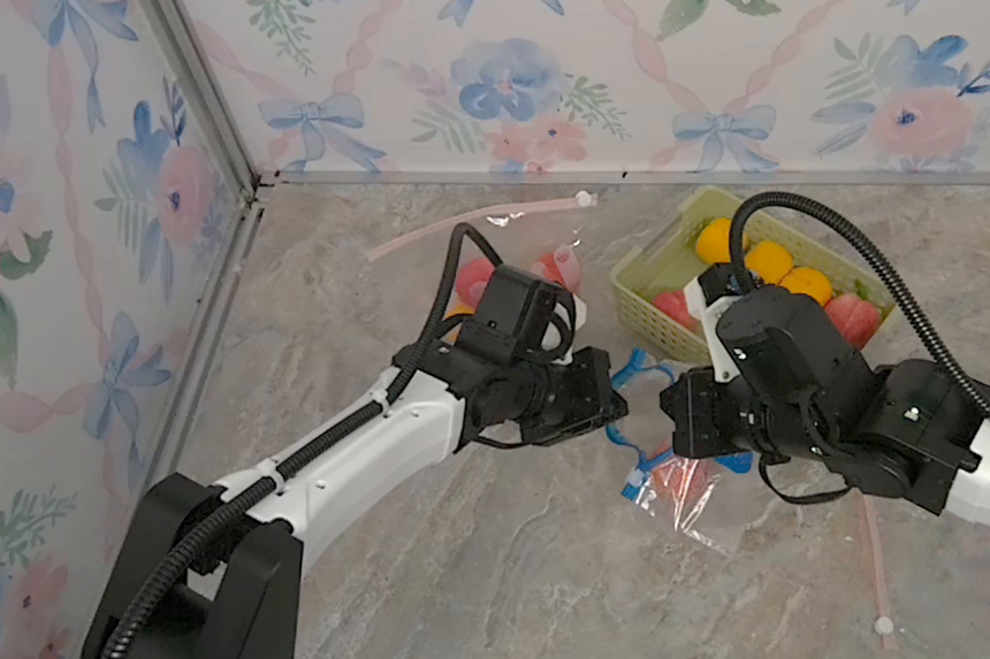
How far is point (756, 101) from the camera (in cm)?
116.8
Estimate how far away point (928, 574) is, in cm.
87.7
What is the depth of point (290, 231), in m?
1.17
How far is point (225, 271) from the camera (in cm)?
117.2
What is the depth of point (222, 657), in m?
0.43
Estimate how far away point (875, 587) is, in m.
0.86
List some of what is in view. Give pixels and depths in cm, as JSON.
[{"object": "blue zipper clear bag", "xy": [688, 495], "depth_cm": 76.0}, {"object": "yellow peach", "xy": [807, 282], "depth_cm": 104.1}, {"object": "pink peach", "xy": [477, 274], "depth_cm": 97.0}, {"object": "pink peach", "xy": [669, 306], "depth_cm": 100.7}, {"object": "pink peach green leaf", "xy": [685, 477], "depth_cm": 75.6}, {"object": "pink peach", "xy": [858, 321], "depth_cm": 100.1}]
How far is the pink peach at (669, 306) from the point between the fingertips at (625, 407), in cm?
18.3
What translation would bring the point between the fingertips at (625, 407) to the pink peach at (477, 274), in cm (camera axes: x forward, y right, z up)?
11.0, -16.5, 13.3
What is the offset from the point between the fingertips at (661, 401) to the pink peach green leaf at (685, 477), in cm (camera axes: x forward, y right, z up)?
0.8, 2.2, -6.8
